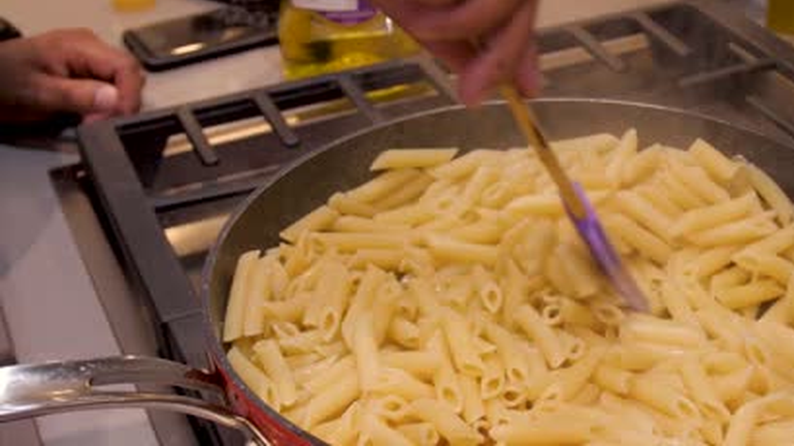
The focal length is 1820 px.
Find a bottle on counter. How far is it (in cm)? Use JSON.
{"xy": [332, 30], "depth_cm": 147.1}
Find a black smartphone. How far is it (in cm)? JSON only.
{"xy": [200, 35], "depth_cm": 154.6}
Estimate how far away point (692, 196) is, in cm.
121.5
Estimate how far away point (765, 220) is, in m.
1.18
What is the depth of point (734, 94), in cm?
138.4
